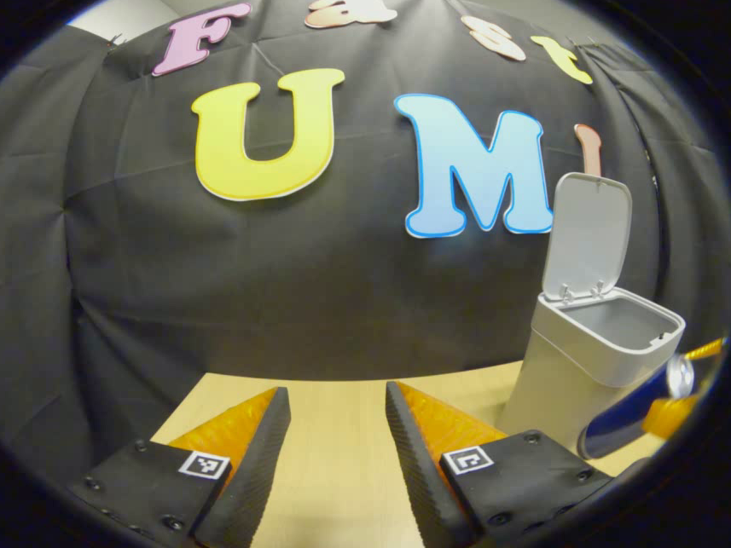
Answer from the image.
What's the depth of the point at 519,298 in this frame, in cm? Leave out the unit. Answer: 60.6
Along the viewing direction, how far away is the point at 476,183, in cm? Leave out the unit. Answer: 49.6
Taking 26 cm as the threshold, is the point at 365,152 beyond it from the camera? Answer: yes
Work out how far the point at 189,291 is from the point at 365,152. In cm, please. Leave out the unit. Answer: 50.7
